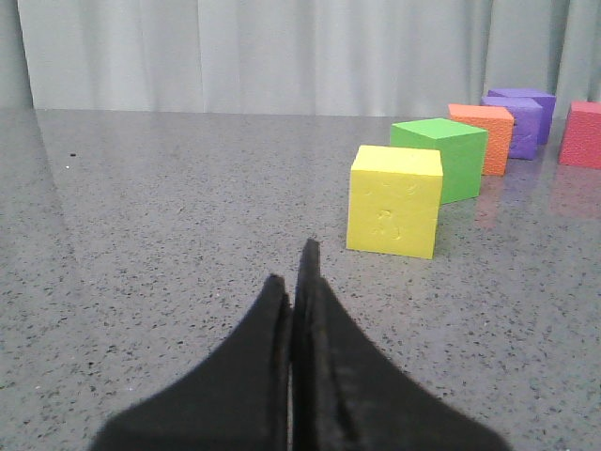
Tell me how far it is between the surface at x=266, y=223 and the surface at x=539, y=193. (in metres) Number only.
0.260
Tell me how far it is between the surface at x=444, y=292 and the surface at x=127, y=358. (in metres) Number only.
0.182
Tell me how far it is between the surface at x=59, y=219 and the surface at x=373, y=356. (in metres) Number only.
0.365
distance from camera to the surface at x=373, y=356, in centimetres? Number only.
8.2
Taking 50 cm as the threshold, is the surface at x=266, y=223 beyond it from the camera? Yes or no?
No
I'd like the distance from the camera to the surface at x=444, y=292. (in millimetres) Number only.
282
